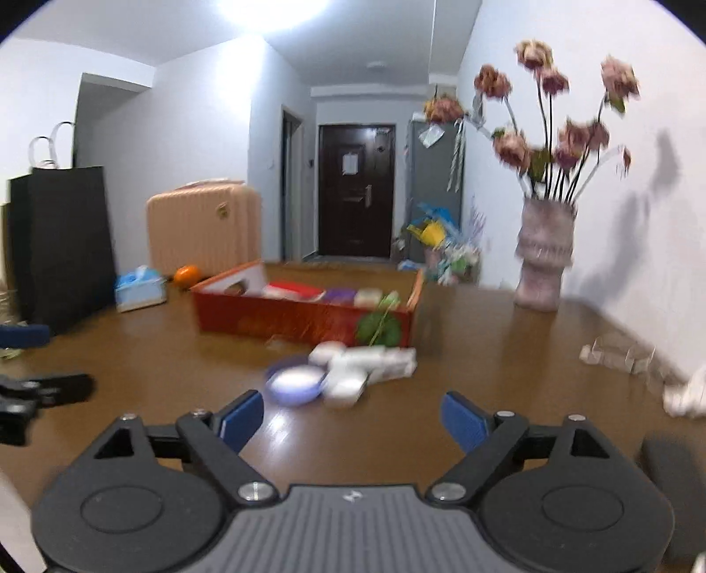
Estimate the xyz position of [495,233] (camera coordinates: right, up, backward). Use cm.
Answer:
(84.7, 49.1, -179.7)

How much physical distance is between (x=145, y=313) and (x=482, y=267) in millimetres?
1981

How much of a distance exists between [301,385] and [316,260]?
15.276 feet

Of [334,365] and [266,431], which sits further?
[334,365]

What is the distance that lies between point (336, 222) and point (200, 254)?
14.529ft

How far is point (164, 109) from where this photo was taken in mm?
2542

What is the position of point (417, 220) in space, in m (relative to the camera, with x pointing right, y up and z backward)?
(0.620, 0.927, -3.067)

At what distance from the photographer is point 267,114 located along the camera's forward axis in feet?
9.400

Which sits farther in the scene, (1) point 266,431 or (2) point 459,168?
(2) point 459,168

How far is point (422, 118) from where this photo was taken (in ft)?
9.064

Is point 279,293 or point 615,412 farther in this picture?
point 279,293

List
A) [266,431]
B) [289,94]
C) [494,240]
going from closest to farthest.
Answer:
[266,431]
[494,240]
[289,94]

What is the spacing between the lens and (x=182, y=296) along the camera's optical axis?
0.658 m

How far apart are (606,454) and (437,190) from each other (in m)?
3.285

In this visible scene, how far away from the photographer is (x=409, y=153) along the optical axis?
2950 mm

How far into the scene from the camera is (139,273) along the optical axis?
1.920 feet

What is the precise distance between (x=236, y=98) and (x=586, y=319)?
10.587 feet

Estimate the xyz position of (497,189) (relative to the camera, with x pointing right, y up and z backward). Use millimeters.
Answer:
(858, 754, -1720)

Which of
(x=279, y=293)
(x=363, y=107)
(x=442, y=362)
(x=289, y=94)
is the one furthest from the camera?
(x=363, y=107)

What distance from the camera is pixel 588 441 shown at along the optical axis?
74mm

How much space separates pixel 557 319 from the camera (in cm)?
57.2

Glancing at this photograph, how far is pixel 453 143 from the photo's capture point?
9.177 feet

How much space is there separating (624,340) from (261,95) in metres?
3.470
